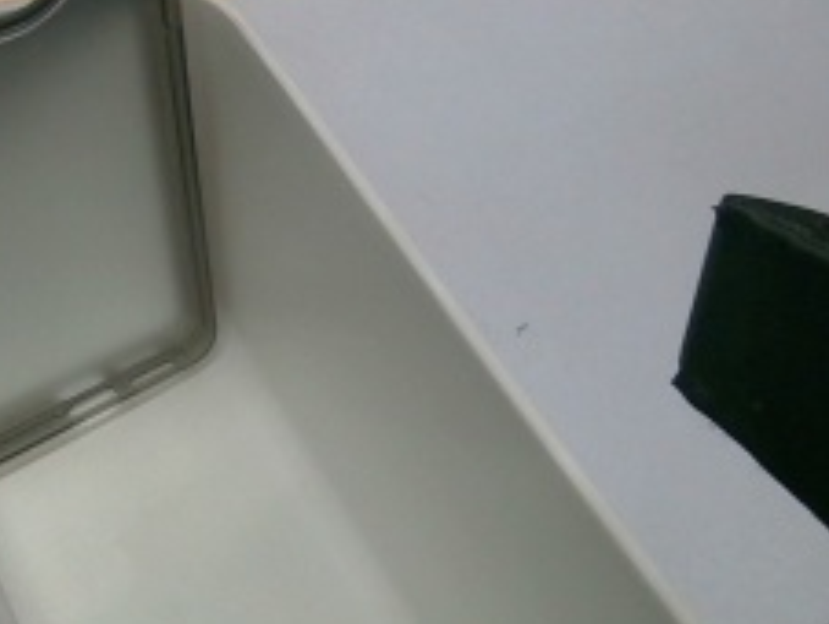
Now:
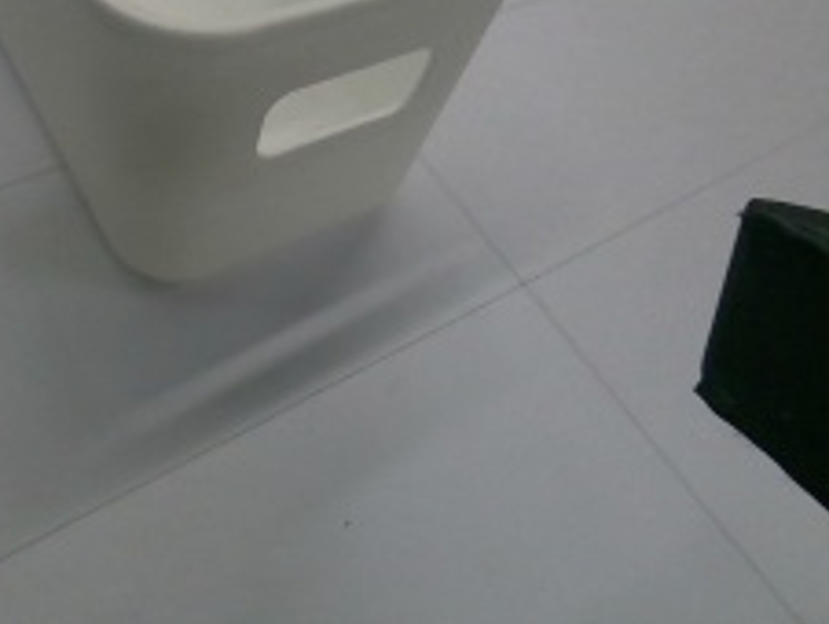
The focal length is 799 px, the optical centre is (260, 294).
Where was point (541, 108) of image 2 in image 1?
out of view
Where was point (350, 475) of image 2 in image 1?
out of view
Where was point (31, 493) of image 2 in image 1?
out of view
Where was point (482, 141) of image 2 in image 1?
out of view
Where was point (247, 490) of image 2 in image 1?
out of view
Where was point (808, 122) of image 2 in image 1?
out of view
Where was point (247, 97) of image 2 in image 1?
out of view
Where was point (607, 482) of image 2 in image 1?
out of view
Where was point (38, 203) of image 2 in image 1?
out of view
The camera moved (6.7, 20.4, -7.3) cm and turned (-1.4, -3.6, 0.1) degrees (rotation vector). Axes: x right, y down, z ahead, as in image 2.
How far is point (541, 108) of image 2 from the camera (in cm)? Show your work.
Match in image 1: out of view, so can't triangulate
Estimated depth ≈ 26.1 cm
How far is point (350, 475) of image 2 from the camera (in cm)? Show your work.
Match in image 1: out of view, so can't triangulate
Estimated depth ≈ 19.0 cm
